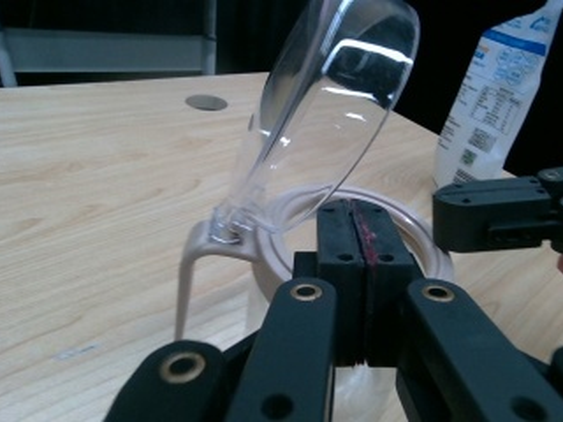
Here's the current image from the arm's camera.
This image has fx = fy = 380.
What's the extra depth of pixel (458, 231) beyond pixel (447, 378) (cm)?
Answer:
8.5
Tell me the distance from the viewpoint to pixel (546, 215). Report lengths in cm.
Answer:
13.0
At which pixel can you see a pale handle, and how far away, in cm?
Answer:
(189, 271), 15.3 centimeters
